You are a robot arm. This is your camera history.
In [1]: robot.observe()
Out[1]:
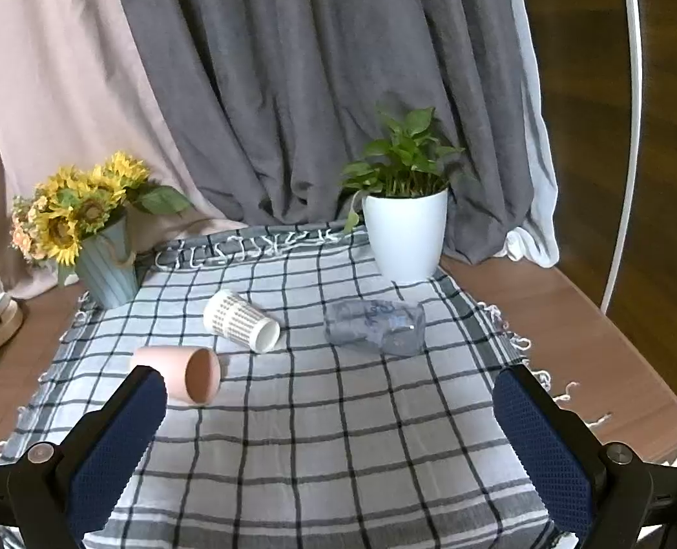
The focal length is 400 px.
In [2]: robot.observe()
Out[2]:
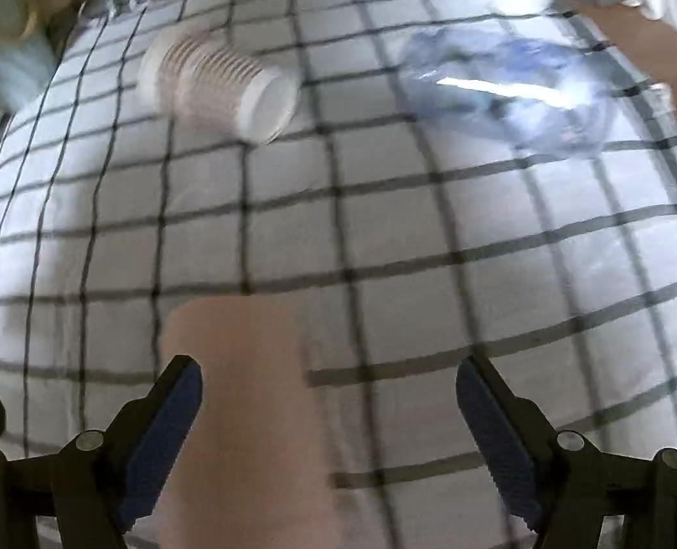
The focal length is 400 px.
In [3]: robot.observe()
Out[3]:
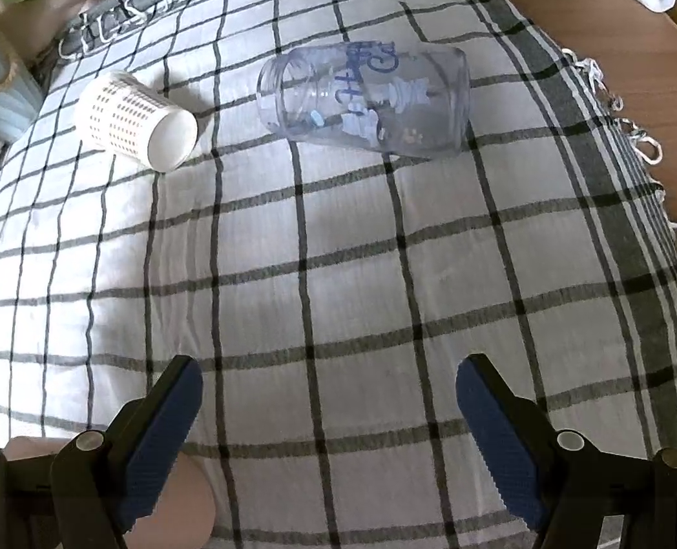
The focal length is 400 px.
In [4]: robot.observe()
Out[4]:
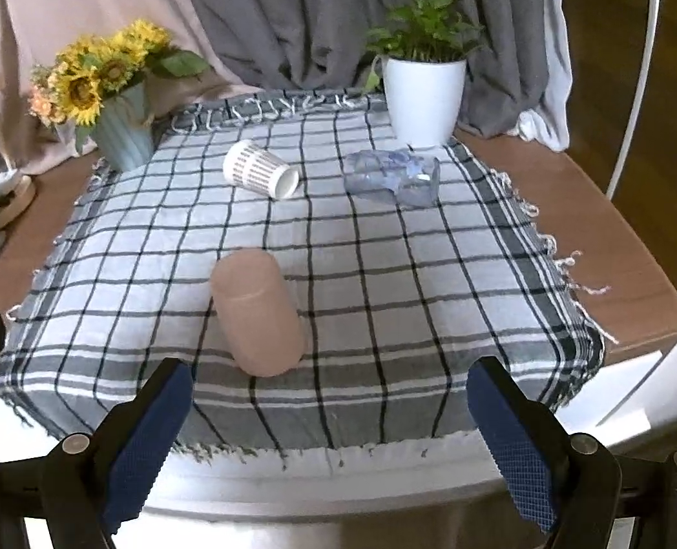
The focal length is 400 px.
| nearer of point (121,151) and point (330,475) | point (330,475) |
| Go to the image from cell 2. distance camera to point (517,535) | 5.9 in |
